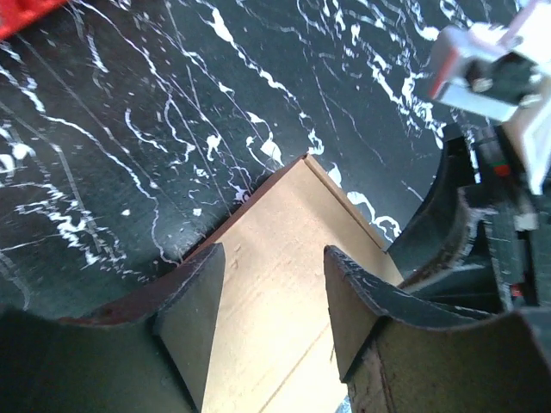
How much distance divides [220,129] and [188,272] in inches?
7.03

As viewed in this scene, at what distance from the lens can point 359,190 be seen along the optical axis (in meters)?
0.31

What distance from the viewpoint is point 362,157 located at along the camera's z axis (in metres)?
0.31

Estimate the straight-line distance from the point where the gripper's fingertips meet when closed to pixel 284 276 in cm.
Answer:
6.2

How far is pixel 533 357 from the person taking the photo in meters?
0.03

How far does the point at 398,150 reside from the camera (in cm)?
33.0

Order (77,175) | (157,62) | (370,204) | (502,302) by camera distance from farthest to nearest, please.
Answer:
(370,204) > (157,62) > (77,175) > (502,302)

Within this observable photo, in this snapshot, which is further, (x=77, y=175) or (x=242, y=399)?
(x=77, y=175)

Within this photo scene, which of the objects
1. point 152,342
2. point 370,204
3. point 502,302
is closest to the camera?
point 152,342

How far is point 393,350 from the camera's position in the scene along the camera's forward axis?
0.205 feet

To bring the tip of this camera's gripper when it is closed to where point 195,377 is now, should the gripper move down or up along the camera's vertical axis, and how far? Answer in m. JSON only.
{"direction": "down", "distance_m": 0.032}

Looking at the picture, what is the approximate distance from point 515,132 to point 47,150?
0.27 metres

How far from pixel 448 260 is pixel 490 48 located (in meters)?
0.10

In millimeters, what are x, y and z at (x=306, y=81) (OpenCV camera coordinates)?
(26, -115, 300)

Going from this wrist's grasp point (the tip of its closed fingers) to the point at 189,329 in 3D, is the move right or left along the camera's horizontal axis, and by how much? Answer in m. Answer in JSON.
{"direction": "left", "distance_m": 0.022}

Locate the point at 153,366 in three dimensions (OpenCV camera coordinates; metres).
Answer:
(-0.025, 0.032, 0.067)

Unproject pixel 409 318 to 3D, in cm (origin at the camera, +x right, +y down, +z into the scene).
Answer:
(2.8, 2.3, 7.0)

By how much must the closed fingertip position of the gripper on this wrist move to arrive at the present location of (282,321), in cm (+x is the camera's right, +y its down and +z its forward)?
(0.6, 4.7, 5.0)

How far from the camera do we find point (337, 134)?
30.5 cm

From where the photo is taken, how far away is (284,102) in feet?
0.95

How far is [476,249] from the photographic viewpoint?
0.533 ft

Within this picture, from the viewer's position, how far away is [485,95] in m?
0.14

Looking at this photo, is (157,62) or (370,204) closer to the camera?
(157,62)

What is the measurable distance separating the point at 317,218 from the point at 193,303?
13.7cm

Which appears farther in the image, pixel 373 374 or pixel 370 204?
pixel 370 204

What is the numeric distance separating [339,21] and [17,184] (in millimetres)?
302

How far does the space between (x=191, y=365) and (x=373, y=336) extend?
0.05m
